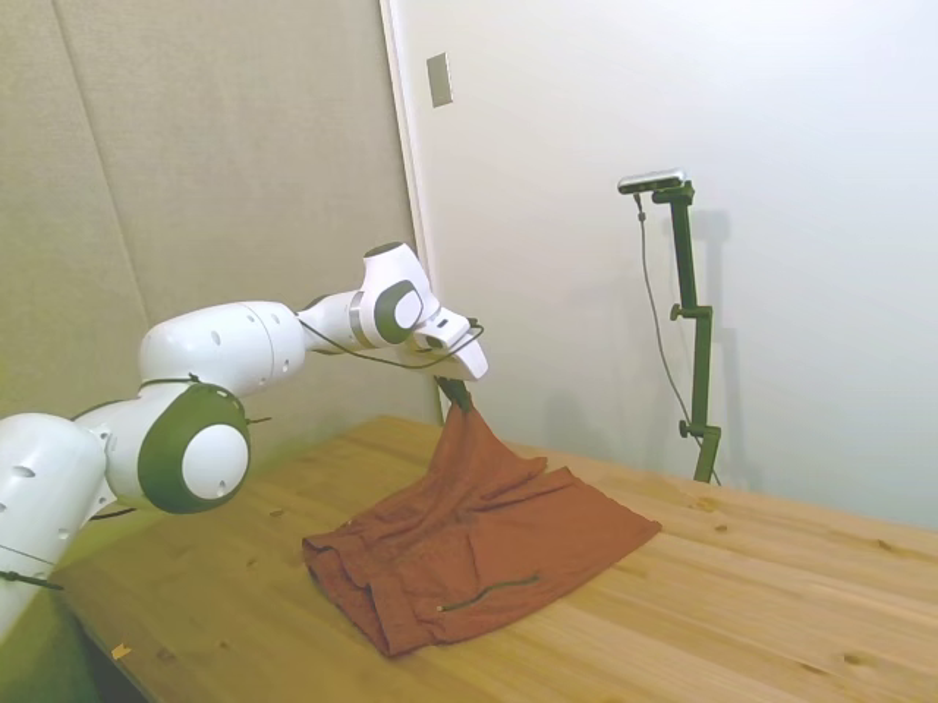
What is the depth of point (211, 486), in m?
0.522
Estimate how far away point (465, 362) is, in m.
0.939
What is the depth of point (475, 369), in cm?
95.0
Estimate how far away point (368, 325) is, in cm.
84.5
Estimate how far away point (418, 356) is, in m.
1.034
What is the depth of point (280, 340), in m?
0.656
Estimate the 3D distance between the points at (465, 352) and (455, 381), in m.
0.106
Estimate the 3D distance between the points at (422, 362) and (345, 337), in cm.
19.5
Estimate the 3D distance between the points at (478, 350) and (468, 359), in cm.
2.6
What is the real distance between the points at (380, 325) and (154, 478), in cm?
39.9
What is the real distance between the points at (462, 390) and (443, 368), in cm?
6.9
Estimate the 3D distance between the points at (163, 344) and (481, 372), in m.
0.507
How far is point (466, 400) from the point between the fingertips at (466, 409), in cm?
2.6
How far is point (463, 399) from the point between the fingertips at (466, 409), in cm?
3.4
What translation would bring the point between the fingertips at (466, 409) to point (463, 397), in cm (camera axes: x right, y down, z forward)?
-0.5, -2.4, -2.7
